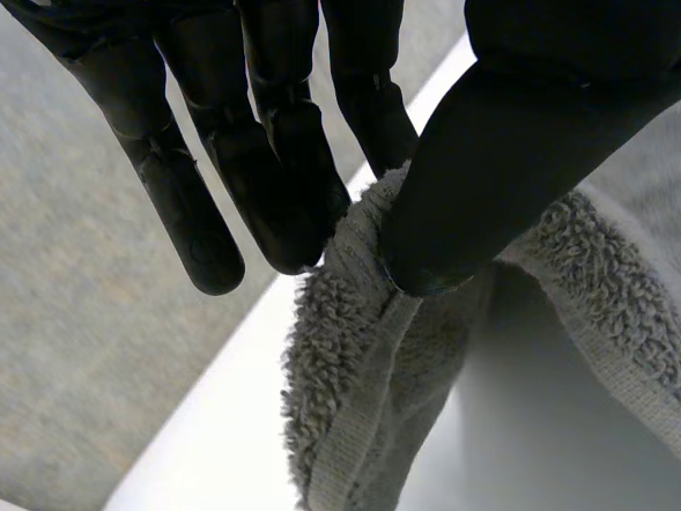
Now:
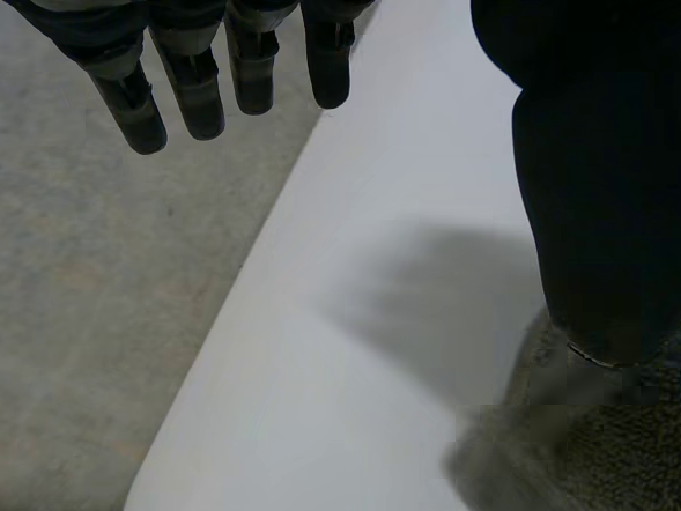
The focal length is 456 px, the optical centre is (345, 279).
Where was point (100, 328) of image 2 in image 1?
[125, 339]
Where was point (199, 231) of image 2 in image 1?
hidden
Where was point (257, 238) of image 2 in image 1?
[267, 289]
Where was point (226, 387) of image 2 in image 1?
[231, 395]
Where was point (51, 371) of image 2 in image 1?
[75, 368]
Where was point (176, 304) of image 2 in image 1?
[191, 331]
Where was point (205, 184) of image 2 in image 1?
[235, 238]
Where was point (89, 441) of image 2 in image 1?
[87, 441]
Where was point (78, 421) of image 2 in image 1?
[83, 419]
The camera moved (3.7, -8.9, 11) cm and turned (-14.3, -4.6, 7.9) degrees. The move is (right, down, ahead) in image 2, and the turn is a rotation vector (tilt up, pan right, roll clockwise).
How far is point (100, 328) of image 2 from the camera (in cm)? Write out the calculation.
In image 1: (125, 339)
Lens distortion: small
Without the rotation = (125, 339) rotated by (14.3, 4.6, -7.9) degrees = (172, 251)
Shift in y = 251 - 328 = -77 px
Pixels from centre = 251 - 279 = -28 px
Depth = (focal length * move down - pixels from centre * move ahead) / shift = (456 * (-8.9) - (-28) * 11) / (-77) = (-4058.4 - (-308)) / (-77) = -3750.4 / (-77) = 48.7 cm
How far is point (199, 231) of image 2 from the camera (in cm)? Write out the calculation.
In image 1: hidden, so can't triangulate
Estimated depth: about 51.7 cm
